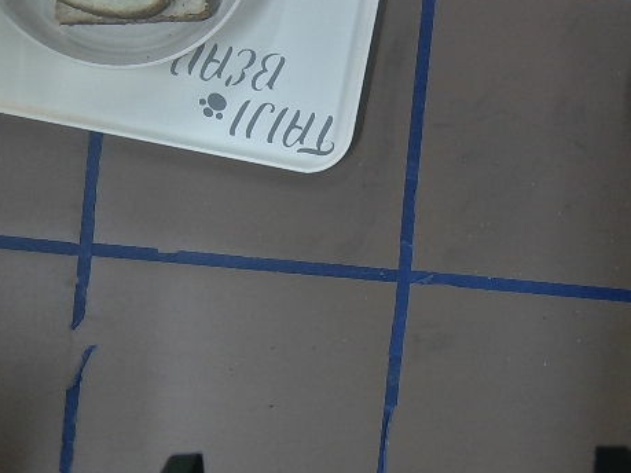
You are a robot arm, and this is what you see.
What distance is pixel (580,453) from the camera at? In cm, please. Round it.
The camera is 49 cm from pixel (580,453).

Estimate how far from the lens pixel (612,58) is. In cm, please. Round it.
Pixel (612,58) sits about 49 cm away.

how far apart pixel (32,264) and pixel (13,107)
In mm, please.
119 mm or so.

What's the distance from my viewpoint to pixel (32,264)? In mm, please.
About 493 mm.

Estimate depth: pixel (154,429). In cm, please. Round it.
I'd estimate 50 cm.

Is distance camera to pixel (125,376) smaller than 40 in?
yes

